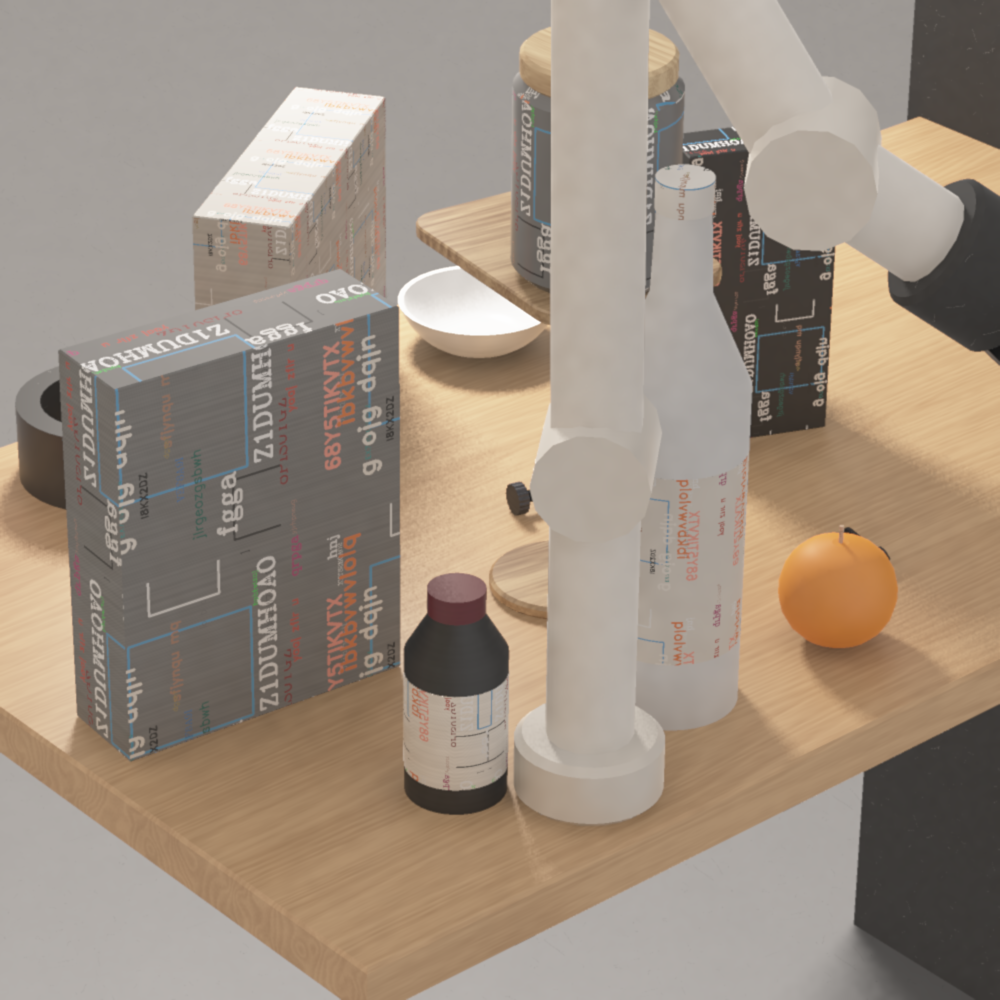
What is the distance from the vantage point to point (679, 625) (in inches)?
77.26

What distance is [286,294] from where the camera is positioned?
1.954 meters

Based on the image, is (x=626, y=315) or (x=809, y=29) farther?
(x=809, y=29)

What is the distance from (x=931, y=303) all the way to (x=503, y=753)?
35.6 cm

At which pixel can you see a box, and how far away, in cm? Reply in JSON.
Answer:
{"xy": [232, 509], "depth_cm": 193.2}

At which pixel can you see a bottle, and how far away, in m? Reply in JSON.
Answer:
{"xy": [456, 701], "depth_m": 1.888}

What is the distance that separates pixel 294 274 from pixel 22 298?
1973 millimetres

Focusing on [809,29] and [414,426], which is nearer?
[414,426]

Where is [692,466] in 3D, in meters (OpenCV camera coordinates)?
(0.098, -0.017, 1.918)

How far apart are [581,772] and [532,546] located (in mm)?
277

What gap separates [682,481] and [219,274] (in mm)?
366

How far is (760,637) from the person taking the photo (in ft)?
6.818

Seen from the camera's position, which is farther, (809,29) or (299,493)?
(809,29)

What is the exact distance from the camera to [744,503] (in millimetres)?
1956

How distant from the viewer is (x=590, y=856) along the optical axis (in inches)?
74.36

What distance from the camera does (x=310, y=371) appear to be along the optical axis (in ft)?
6.318

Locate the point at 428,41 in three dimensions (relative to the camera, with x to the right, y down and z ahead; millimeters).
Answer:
(-90, -576, 4751)

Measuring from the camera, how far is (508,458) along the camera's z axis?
2.259 metres

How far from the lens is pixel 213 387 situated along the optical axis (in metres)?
1.893
